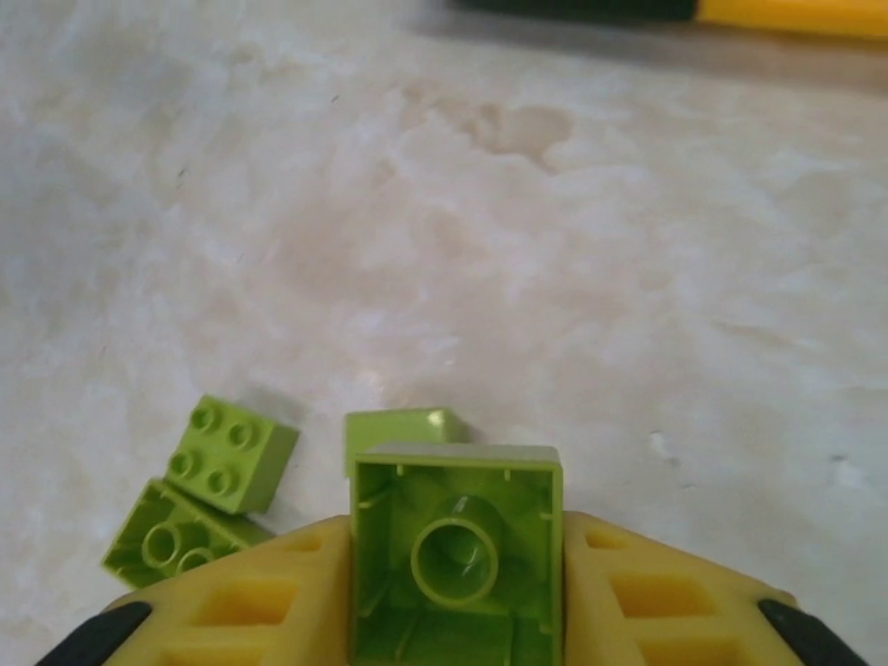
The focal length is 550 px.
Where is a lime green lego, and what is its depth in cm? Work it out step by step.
Position in the image: (433, 423)
Opposite edges: (346, 446), (454, 414)
Size in pixels = sqrt((454 - 346)**2 + (446 - 414)**2) = 113 px
Actual size ~ 3.3 cm
Distance = focal length * actual size / size in pixels = 550 * 3.3 / 113 = 16.1 cm
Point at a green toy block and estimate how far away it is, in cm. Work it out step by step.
Position in the image: (461, 509)
Opposite edges: (353, 554), (561, 554)
Size in pixels = 561 - 353 = 208 px
Actual size ~ 3.2 cm
Distance = focal length * actual size / size in pixels = 550 * 3.2 / 208 = 8.5 cm
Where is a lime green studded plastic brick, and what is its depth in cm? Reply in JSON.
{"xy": [171, 534], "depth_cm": 17.9}
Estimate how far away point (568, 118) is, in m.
0.212
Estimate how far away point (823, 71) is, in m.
0.193
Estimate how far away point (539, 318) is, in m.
0.191
